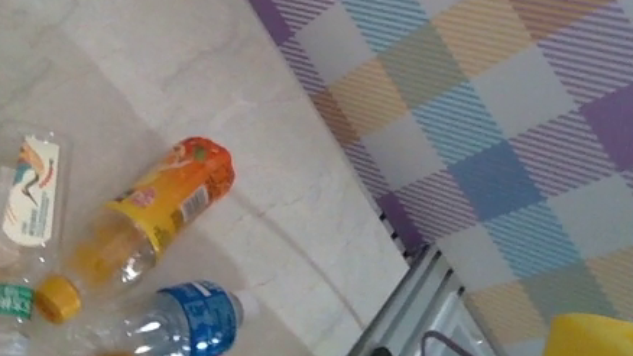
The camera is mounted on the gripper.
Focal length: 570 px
Operator: Cutting the photo along a vertical line between the orange label seen at x=192, y=178 and the cap seen at x=57, y=298, which half, right or left, would the cap seen at x=57, y=298 end up in? Return JSON.
Robot: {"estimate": "left"}
Operator: With x increasing rightward, is the step dx from the image centre to the orange label seen at x=192, y=178 positive? Return JSON.
Robot: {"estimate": "no"}
Operator: Should the gripper head left in the camera's view if it wants to get sideways closer to the cap seen at x=57, y=298? Return JSON.
Robot: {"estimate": "yes"}
